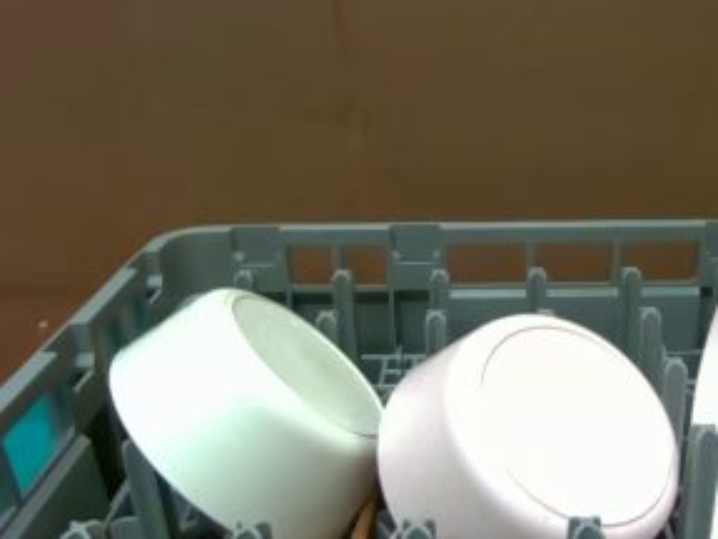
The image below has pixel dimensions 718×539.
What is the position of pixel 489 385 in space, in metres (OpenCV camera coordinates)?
(0.046, 0.040, 0.278)

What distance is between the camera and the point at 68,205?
26.67 inches

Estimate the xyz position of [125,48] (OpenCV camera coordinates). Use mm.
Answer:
(-160, -154, 620)

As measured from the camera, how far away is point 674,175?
561 millimetres

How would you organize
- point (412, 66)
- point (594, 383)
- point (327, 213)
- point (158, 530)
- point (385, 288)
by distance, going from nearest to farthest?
point (594, 383), point (158, 530), point (385, 288), point (412, 66), point (327, 213)

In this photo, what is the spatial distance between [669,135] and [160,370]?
1.311 ft

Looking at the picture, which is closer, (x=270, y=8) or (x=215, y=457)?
(x=215, y=457)

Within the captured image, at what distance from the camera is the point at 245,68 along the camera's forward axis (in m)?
0.60

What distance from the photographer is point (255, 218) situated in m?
0.65

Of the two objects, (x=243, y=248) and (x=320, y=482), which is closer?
(x=320, y=482)

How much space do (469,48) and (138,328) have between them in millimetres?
288

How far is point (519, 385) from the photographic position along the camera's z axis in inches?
11.14

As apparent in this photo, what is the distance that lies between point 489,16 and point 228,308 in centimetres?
32.8

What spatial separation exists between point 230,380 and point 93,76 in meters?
0.41

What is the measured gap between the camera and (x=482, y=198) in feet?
1.97

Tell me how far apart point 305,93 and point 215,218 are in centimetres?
12.3

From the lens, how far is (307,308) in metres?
0.51

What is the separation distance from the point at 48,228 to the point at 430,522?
0.51 m

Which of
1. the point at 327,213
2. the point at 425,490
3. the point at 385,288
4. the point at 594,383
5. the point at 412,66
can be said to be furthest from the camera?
the point at 327,213

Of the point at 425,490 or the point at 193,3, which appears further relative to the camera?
the point at 193,3

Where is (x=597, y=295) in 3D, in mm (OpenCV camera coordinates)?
(145, 16, 478)

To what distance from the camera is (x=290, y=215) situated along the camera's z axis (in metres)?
0.64

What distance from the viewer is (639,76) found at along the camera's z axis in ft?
1.78
